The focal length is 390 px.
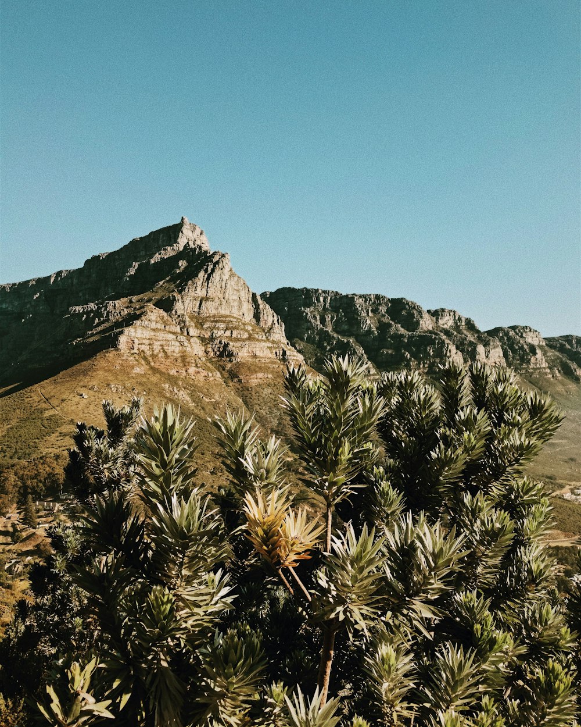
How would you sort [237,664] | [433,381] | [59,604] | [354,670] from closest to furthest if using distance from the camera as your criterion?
[237,664]
[354,670]
[433,381]
[59,604]

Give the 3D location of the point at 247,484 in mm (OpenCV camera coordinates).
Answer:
(-345, 962, 3076)

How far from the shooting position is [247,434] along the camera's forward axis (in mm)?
3275

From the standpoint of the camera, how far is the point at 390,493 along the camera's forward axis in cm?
395

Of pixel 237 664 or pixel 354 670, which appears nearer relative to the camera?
pixel 237 664

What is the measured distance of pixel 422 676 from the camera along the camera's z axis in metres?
3.68

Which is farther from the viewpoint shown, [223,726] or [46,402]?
[46,402]

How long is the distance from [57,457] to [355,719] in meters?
59.6

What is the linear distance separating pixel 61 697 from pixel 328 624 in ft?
6.01

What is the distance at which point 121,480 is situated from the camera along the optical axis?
24.8ft

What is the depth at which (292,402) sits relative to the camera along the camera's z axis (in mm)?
3465

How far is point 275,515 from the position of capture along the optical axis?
9.45 ft

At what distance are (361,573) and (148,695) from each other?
1.70m

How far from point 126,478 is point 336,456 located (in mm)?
5989

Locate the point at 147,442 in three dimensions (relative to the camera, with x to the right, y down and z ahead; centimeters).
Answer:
(-102, 57, 277)

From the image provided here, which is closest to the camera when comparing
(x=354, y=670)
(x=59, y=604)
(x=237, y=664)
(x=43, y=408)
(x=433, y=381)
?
(x=237, y=664)

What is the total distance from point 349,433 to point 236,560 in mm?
3594

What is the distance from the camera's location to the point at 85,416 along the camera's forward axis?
63875 millimetres

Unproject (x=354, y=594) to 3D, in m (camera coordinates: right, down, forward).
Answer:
(0.43, 1.57, 2.63)

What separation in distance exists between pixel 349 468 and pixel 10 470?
192 feet

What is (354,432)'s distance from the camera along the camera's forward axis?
3357 millimetres

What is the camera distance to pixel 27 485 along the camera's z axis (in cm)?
4606

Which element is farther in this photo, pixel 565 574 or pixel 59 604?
pixel 59 604
